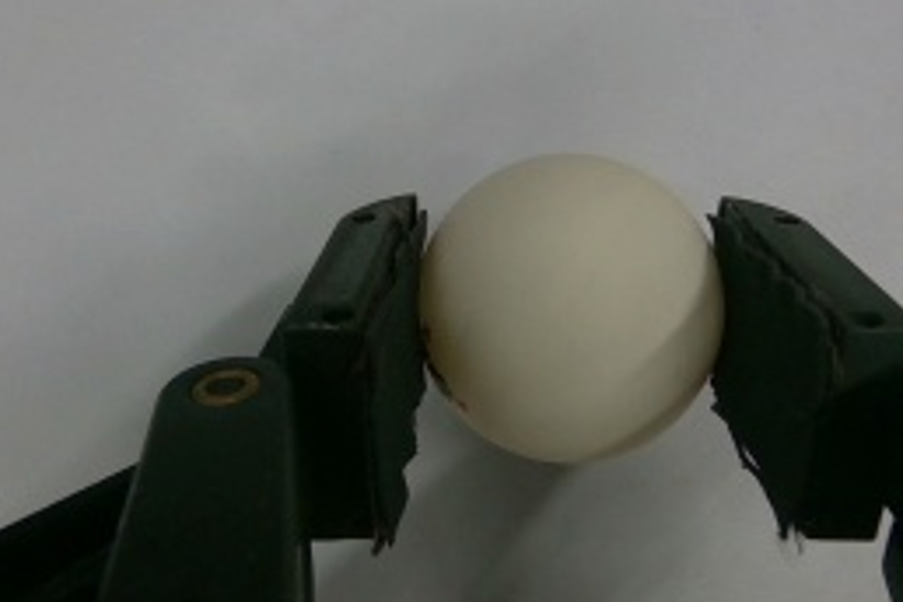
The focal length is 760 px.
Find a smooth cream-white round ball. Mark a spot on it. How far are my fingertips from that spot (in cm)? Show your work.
Where the fingertips would meet: pixel (562, 285), depth: about 11.4 cm
Smooth cream-white round ball: pixel (572, 295), depth: about 7.6 cm
Ahead = object depth - fingertip depth = 7.6 - 11.4 = -3.8 cm
Right of the fingertips: about -0.2 cm
Down from the fingertips: about -0.1 cm
Straight-line distance = sqrt(ahead^2 + right^2 + down^2) = sqrt((-3.8)^2 + (-0.2)^2 + (-0.1)^2) = 3.8 cm
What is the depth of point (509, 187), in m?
0.084
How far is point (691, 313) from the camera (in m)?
0.080
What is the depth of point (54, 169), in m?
0.138
